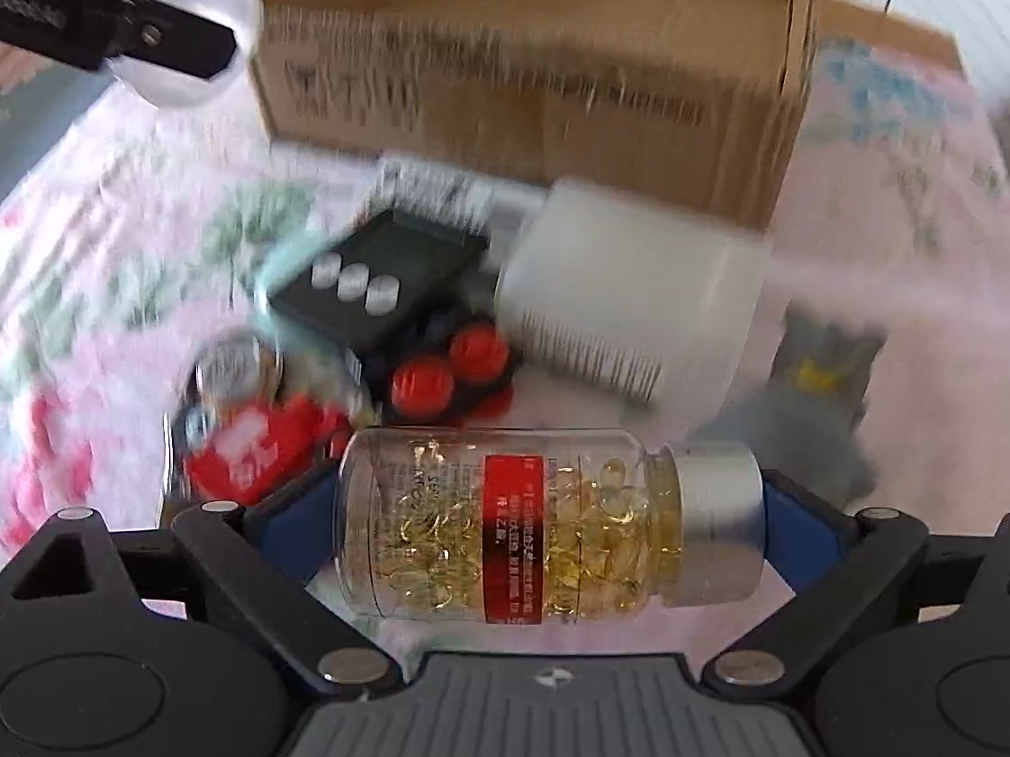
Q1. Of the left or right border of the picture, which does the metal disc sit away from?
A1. Right.

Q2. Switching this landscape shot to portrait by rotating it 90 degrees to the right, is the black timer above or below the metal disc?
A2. Below.

